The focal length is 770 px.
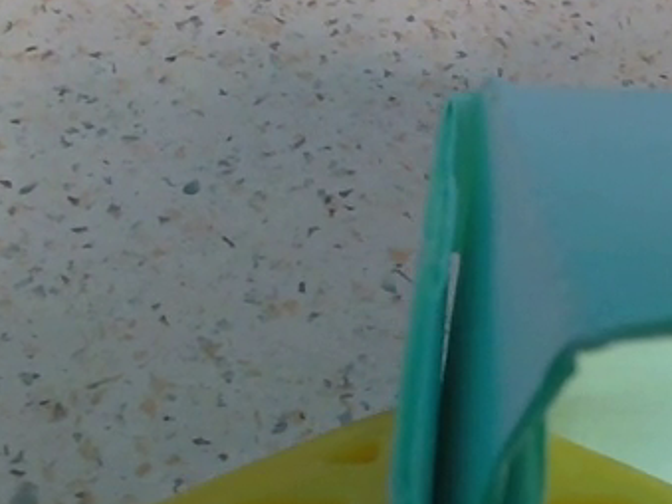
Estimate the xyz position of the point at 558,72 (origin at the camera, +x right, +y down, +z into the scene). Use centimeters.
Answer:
(5.4, -4.3, 17.9)

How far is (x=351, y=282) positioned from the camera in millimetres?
155

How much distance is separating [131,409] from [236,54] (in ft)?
0.266

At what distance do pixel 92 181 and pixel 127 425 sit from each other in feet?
0.165

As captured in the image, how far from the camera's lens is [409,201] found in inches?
6.42

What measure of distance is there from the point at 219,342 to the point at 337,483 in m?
0.078

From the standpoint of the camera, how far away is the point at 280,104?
0.564ft

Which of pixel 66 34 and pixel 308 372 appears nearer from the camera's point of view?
pixel 308 372

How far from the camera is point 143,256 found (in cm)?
15.6

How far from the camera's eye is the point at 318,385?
147 millimetres

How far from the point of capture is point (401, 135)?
0.170m

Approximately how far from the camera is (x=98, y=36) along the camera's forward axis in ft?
0.583

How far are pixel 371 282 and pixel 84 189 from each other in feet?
0.201

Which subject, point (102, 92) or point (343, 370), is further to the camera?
point (102, 92)

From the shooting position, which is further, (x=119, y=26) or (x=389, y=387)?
(x=119, y=26)

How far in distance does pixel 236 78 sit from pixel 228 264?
4.5 centimetres

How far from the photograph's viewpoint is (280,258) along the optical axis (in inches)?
6.17

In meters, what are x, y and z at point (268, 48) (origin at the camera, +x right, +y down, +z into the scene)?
(-0.016, -0.047, 0.178)

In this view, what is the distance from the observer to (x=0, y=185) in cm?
16.1

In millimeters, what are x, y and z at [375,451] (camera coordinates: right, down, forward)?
(4, 21, 83)
